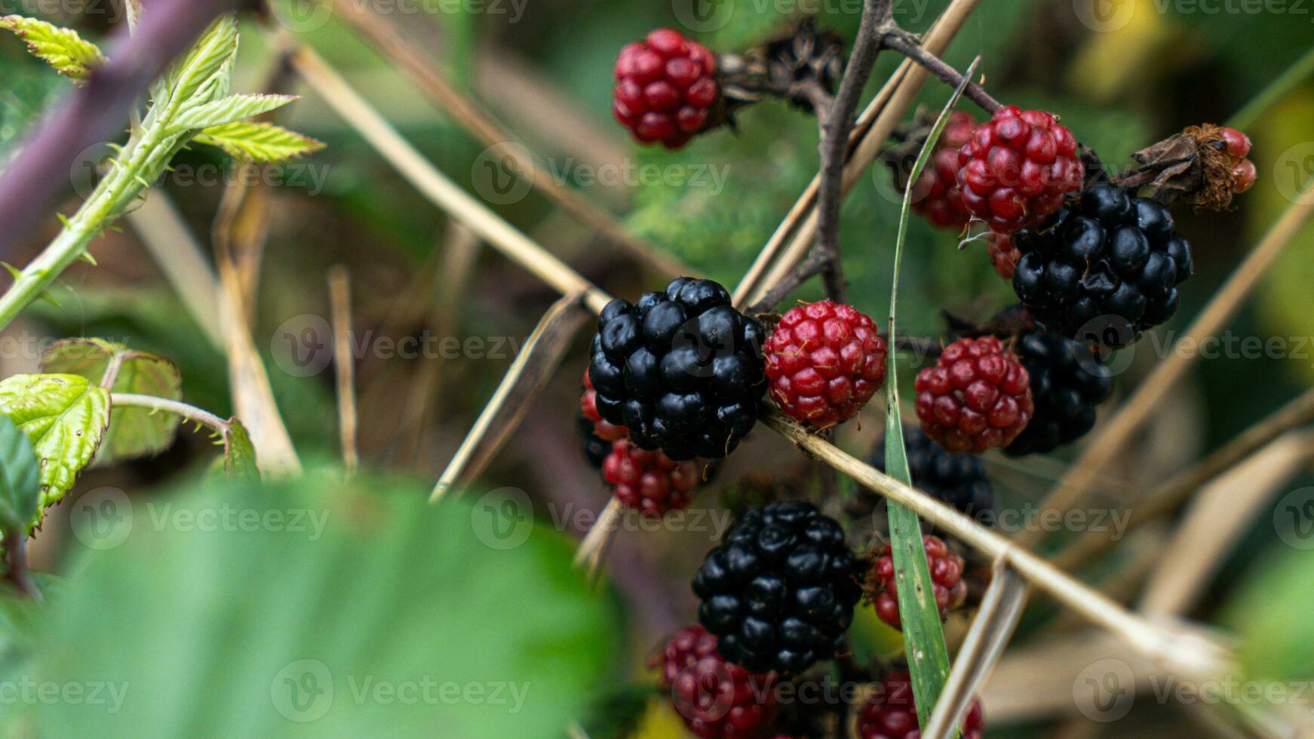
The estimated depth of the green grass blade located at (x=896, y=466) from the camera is 5.5 in.
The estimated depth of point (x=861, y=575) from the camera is 5.7 in.
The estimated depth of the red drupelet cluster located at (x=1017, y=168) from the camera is 5.1 in.
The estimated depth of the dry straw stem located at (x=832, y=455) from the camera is 5.5 in.
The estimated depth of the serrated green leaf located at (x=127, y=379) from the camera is 6.5 in.
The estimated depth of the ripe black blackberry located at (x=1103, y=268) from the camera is 5.2 in.
